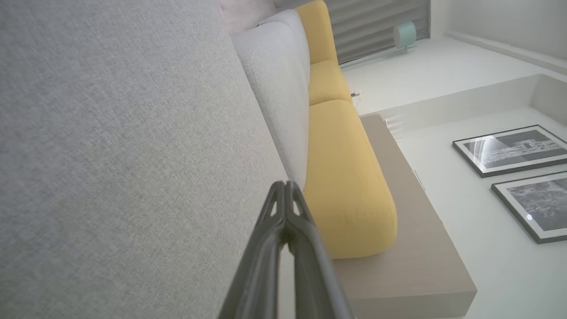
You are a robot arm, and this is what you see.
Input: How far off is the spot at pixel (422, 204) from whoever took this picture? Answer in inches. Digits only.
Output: 41.8
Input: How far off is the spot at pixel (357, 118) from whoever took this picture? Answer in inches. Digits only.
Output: 56.0
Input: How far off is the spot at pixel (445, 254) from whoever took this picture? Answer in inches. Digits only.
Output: 33.3
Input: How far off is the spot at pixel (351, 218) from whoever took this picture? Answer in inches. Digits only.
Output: 31.6
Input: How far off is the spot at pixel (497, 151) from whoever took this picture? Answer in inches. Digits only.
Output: 58.1
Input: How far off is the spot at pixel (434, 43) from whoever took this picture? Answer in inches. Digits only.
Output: 114.8
